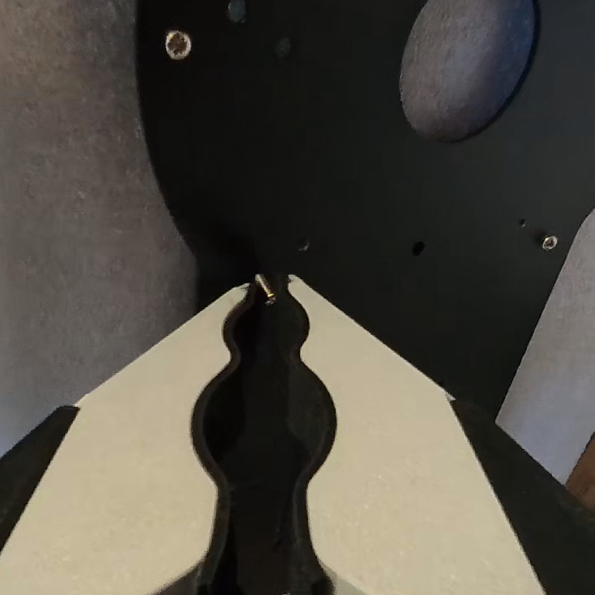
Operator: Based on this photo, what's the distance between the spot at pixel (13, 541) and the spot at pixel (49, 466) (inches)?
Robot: approx. 0.5 inches
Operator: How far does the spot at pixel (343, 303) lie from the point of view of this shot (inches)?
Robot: approx. 7.0 inches
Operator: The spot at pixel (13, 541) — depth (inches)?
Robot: approx. 2.8 inches
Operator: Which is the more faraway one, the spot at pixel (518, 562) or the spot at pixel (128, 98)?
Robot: the spot at pixel (128, 98)
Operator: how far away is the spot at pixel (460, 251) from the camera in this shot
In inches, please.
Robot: approx. 7.4 inches
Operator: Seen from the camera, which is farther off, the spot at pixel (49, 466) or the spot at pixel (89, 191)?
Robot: the spot at pixel (89, 191)
